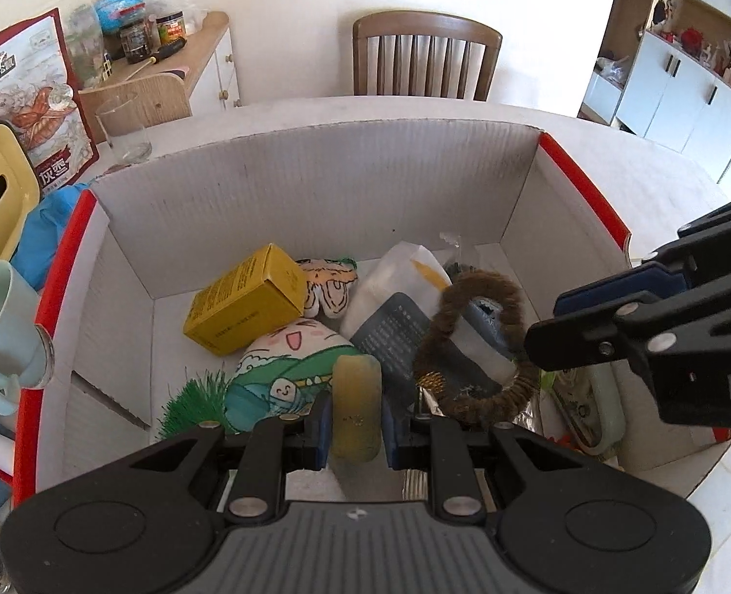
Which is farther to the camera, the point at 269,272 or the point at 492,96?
the point at 492,96

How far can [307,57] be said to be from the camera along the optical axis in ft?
2.944

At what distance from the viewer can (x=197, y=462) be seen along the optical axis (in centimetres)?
7.0

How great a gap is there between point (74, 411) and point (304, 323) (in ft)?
0.410

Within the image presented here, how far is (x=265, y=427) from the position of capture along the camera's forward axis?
0.092 metres

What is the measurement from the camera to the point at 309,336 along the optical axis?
18.3cm

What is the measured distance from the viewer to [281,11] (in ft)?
2.497

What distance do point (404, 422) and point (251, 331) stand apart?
0.365 feet

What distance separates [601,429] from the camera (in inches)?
6.33

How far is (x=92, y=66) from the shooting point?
423 millimetres

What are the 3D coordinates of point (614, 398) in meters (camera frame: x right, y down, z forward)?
(0.139, 0.054, 0.162)

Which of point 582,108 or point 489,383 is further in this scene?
point 582,108

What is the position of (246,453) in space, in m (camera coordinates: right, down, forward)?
(-0.028, 0.037, 0.078)

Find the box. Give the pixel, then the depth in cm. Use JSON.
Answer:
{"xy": [311, 183], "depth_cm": 20.1}

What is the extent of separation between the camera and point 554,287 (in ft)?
0.723

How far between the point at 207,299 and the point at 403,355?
4.47 inches

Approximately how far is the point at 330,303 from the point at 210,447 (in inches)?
5.07

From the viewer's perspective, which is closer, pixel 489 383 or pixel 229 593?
pixel 229 593
